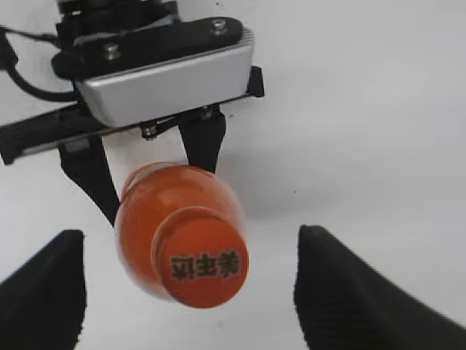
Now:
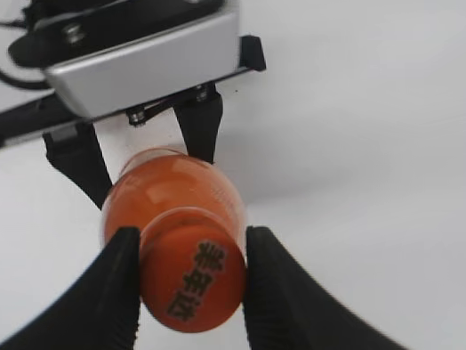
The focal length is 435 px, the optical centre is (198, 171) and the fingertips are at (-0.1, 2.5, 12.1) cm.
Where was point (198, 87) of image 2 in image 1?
[205, 107]
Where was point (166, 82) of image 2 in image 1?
[186, 99]
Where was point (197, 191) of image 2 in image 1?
[204, 194]
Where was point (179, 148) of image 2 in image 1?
[182, 162]
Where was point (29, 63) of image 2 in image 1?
[67, 75]
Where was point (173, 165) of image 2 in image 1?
[181, 173]
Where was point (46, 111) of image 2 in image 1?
[66, 123]
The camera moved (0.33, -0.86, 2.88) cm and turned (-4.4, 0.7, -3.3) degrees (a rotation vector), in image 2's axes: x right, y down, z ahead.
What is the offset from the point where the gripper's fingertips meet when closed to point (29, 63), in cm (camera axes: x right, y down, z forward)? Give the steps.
Match in image 1: (67, 75)
Lens distortion: small
Without the rotation = (67, 75) rotated by (4.4, -0.7, 3.3) degrees = (65, 31)
Shift in x = 65 − 29 = 36 px
Pixels from centre = 65 − 198 = -133 px
Depth = (focal length × move right − pixels from centre × move ahead) ÷ shift = (435 × 0.33 − (-133) × 2.88) ÷ 36 = (143.55 − (-383.04)) ÷ 36 = 526.59 ÷ 36 = 14.6 cm
Right of the camera = (x − centre x) × depth ÷ focal length = (29 − 198) × 14.6 ÷ 435 = -5.7 cm
Down from the camera = (y − centre y) × depth ÷ focal length = (63 − 171) × 14.6 ÷ 435 = -3.6 cm
Offset = (right, down, depth) − fingertips = (-5.7, -3.6, 14.6) − (-0.1, 2.5, 12.1) = (-5.6, -6.1, 2.5) cm
Between the fingers? no
